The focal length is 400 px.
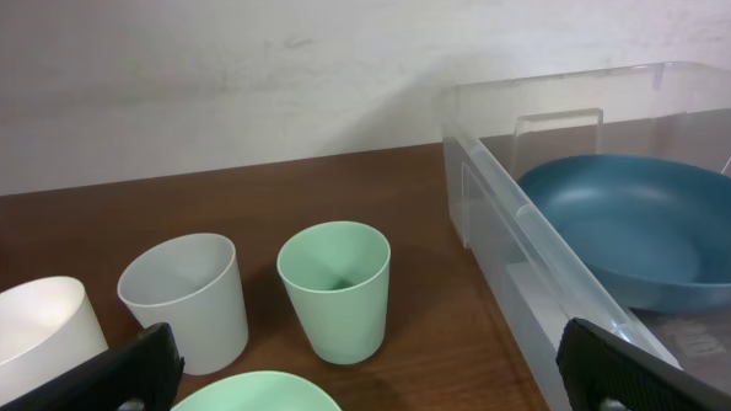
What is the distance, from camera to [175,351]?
0.313 feet

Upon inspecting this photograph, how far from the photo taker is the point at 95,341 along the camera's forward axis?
26.6 cm

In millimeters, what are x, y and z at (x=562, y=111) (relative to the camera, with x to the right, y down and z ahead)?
(212, -102, 424)

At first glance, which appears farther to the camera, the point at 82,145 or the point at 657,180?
the point at 82,145

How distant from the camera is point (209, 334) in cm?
27.2

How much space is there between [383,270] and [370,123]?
0.40 m

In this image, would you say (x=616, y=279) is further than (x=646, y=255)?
No

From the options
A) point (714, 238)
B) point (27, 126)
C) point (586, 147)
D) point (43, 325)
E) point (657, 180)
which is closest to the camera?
point (43, 325)

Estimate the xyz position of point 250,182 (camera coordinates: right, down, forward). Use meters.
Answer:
(-0.166, -0.033, 0.576)

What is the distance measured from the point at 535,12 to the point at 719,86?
0.884ft

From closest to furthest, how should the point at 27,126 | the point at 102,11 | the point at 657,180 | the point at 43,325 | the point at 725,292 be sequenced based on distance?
the point at 725,292 → the point at 43,325 → the point at 657,180 → the point at 102,11 → the point at 27,126

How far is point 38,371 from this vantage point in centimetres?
23.1

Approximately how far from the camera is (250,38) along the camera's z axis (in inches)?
21.39

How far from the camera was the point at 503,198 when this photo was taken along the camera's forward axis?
0.774 feet

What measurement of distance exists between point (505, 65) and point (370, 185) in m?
0.28

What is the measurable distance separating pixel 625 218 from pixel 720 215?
7.2 centimetres

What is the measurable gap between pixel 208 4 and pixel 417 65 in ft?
0.96

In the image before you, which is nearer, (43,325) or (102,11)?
(43,325)

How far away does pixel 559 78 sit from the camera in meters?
0.41

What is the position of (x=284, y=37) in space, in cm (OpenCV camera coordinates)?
(-11.1, -23.0, 54.5)

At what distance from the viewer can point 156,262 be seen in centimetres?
29.8

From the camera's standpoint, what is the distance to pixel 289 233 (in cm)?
45.4

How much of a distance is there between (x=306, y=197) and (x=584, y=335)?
1.496 ft
